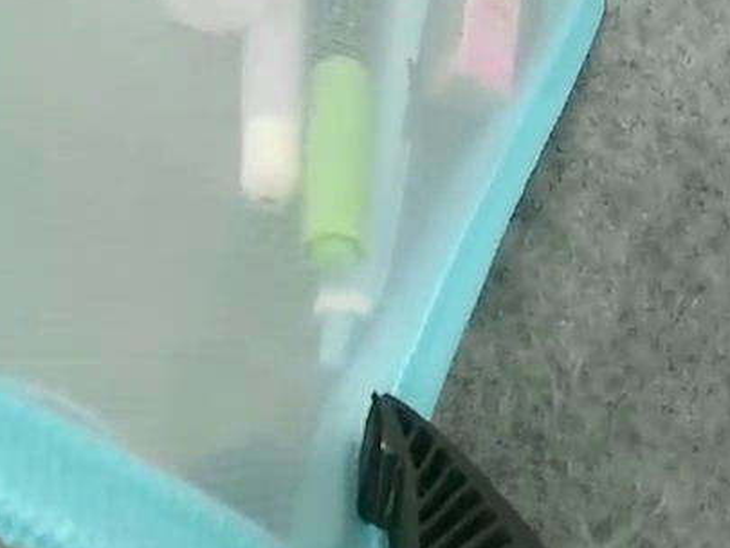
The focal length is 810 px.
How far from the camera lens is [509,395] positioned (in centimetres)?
19.5

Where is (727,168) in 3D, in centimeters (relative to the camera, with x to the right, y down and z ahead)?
(9.4, -2.7, 21.3)

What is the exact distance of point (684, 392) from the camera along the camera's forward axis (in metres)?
0.202

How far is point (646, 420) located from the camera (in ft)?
0.655

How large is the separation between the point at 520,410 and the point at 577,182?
59mm

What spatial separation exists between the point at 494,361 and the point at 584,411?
2.6cm

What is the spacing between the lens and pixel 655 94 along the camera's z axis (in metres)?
0.212

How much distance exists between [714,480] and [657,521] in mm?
19

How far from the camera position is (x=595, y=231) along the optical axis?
20.5 cm

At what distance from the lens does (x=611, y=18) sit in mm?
212

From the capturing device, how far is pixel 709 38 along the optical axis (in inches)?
8.52

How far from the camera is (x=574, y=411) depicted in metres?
0.197

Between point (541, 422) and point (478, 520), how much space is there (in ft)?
0.309

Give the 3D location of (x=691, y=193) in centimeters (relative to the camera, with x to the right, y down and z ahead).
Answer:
(8.4, -2.0, 21.0)

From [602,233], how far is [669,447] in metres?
0.056

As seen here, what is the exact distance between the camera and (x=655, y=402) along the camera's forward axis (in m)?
0.201

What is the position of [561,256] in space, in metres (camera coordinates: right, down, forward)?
(0.049, -0.004, 0.203)
